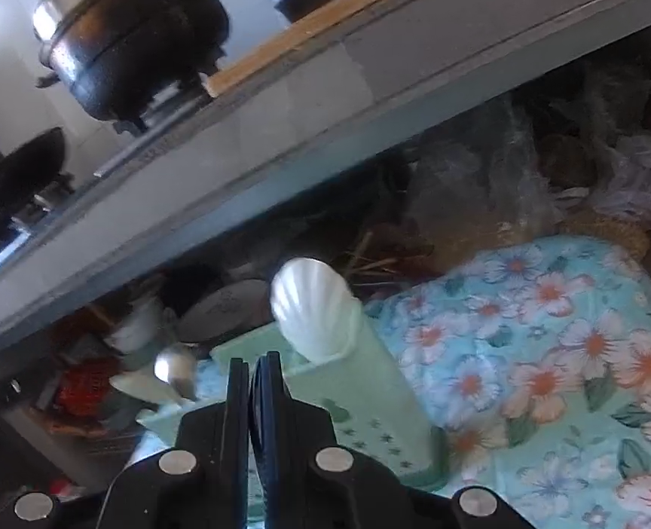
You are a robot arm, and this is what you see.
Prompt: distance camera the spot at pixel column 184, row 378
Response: 370 millimeters

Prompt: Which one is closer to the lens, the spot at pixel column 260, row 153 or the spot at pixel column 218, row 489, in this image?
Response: The spot at pixel column 218, row 489

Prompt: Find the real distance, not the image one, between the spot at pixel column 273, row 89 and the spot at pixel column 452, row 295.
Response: 269 millimeters

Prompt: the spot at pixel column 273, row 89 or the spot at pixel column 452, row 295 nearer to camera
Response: The spot at pixel column 273, row 89

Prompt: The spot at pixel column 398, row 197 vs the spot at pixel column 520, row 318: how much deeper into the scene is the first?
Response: 474 millimeters

